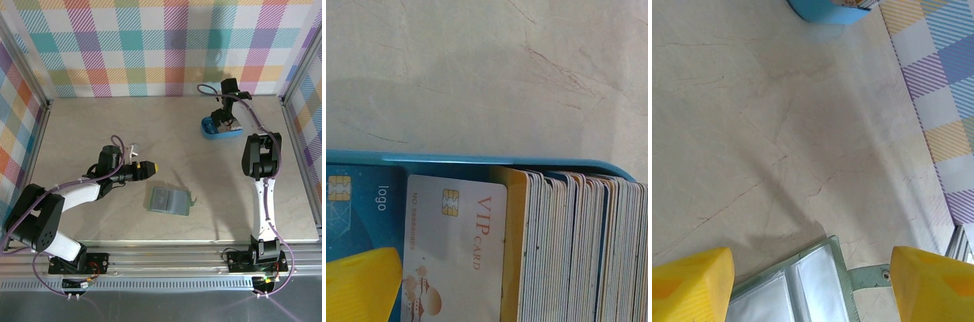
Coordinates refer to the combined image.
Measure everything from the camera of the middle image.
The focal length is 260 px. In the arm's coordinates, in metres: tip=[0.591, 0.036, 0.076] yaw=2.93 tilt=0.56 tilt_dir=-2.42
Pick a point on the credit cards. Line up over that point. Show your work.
Credit cards: at (583, 248)
Going straight down, the gripper lands at: (531, 261)
Error right in the image ≈ 0.016 m
Error up in the image ≈ 0.005 m
Image right, in the arm's axes = (cos(yaw), sin(yaw)) = (cos(2.93), sin(2.93)) = (-0.978, 0.210)
Image up, in the arm's axes = (-sin(yaw), cos(yaw)) = (-0.210, -0.978)
Move = error right * image right + error up * image up = 0.016 * (-0.978, 0.210) + 0.005 * (-0.210, -0.978) = (-0.017, -0.002) m
New position = tip + move = (0.591, 0.036) + (-0.017, -0.002) = (0.574, 0.034) m
Distance to move = sqrt((-0.017)^2 + (-0.002)^2) = 0.017 m
Lined up before the move (within 0.02 m)? 0.017 < 0.02, so yes
